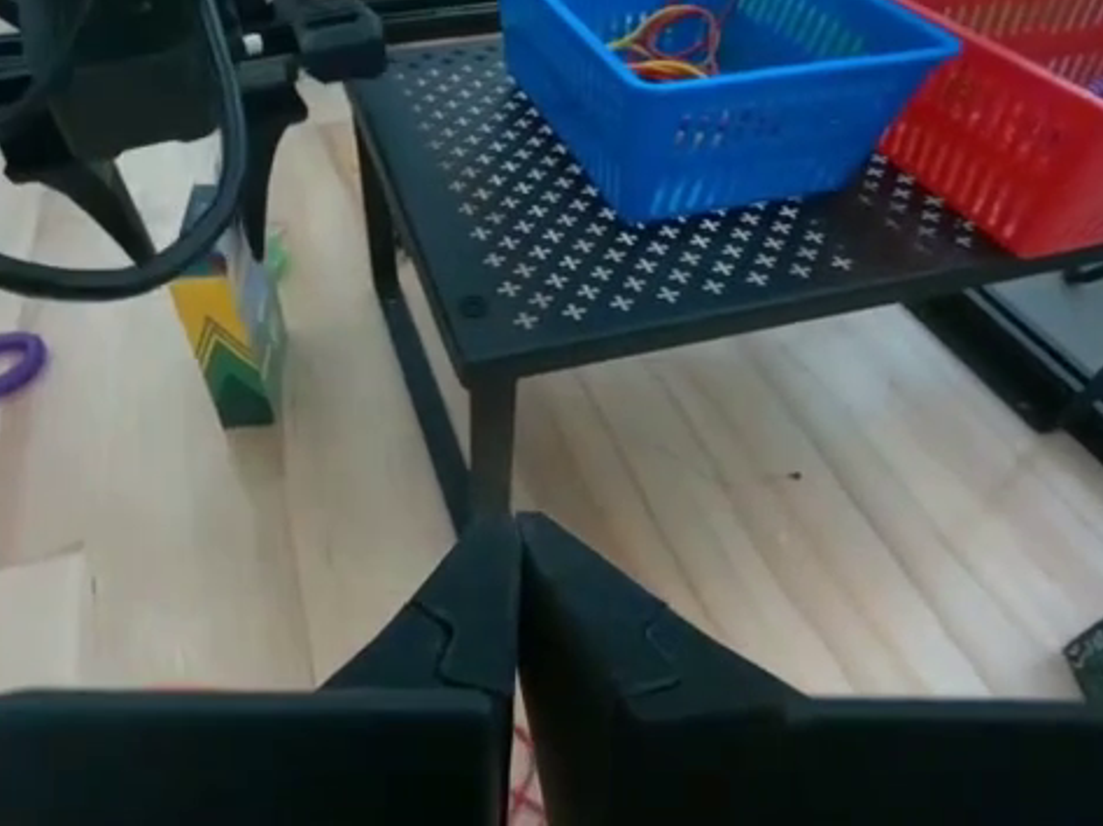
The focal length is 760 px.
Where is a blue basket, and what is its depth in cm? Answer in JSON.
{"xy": [763, 134], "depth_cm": 23.7}
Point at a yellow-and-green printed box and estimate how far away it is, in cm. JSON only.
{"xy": [222, 292], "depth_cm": 30.9}
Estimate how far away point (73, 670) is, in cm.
29.7
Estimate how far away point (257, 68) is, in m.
0.28
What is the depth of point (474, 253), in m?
0.25
